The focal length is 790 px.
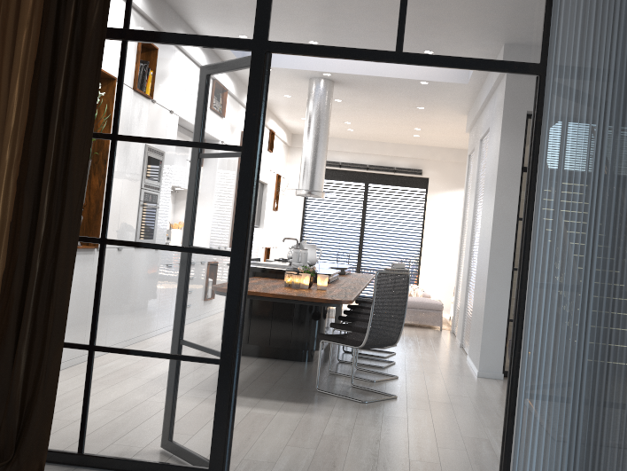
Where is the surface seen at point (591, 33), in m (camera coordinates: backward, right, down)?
(-3.41, 1.23, -0.90)

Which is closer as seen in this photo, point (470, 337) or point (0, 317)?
point (0, 317)

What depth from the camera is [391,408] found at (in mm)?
5912

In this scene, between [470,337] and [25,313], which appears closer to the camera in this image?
[25,313]

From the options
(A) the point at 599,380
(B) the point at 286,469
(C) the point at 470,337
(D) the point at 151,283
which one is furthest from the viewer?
(C) the point at 470,337

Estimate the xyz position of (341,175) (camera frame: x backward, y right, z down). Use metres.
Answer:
(-16.52, 0.59, -1.27)

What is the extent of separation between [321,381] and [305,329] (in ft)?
2.98

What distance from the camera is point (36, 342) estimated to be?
11.7ft

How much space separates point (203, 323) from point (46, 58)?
4.67ft

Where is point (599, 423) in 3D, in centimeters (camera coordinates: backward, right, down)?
(-337, 125, 82)

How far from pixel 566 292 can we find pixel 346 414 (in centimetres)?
254

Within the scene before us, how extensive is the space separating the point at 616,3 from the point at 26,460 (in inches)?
128

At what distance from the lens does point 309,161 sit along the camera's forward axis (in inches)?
411

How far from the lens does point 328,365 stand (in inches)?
284

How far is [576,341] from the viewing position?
11.1 feet

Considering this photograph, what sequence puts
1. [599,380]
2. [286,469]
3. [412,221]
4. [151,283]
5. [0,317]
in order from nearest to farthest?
1. [599,380]
2. [0,317]
3. [151,283]
4. [286,469]
5. [412,221]

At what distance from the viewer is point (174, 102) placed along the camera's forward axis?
3.88 metres

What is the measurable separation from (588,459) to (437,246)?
1284cm

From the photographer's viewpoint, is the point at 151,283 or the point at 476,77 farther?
the point at 476,77

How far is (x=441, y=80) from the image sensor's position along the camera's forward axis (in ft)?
32.3

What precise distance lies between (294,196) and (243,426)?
460 inches

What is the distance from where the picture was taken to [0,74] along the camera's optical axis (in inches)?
145

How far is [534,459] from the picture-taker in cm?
340
